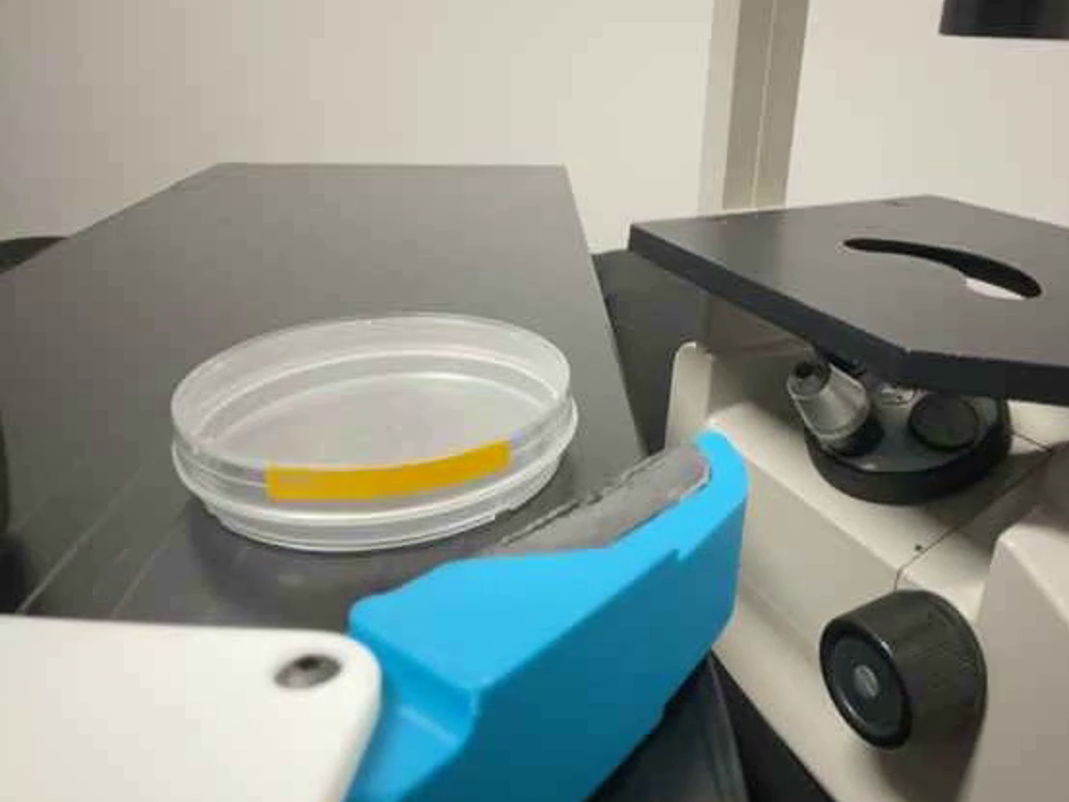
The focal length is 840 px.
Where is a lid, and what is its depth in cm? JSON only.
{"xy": [368, 383], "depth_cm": 25.0}
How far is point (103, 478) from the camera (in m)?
0.21
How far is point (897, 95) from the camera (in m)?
1.05
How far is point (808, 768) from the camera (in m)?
0.33
